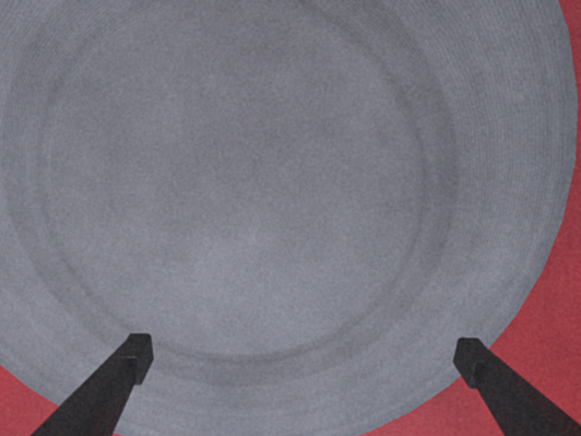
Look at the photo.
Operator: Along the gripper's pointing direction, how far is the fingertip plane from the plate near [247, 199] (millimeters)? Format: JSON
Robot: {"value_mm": 43}
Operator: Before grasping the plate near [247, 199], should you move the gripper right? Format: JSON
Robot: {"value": false}
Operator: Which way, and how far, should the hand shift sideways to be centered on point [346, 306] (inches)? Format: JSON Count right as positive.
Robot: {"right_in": 0.9}
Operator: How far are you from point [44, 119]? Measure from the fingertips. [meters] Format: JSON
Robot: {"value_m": 0.129}
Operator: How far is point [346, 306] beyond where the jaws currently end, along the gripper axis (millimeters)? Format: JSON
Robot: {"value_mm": 45}
